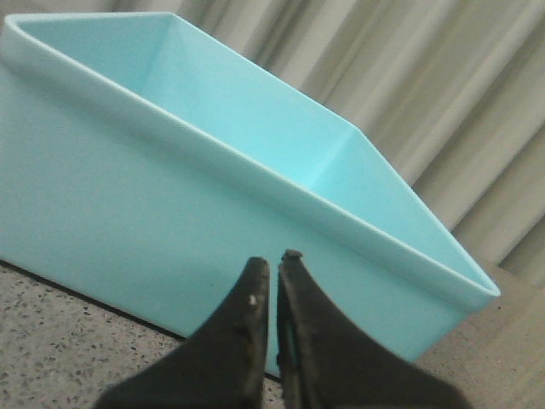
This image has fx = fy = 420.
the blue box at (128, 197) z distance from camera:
17.2 cm
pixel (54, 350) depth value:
17.1 cm
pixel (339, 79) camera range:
65.0 cm
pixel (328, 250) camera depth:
18.5 cm
